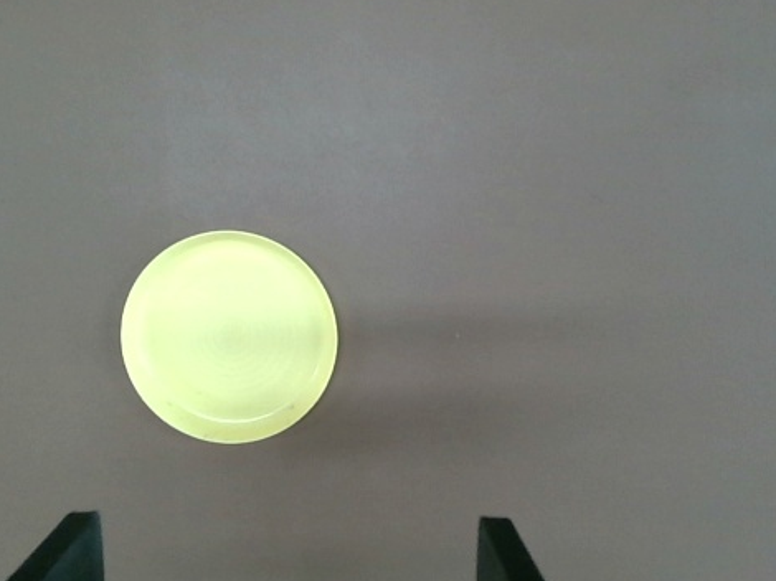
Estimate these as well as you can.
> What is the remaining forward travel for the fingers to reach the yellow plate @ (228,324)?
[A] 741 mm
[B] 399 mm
B
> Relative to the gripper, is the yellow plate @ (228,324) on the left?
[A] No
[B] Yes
B
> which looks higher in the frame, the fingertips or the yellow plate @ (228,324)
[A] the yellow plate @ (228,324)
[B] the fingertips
A
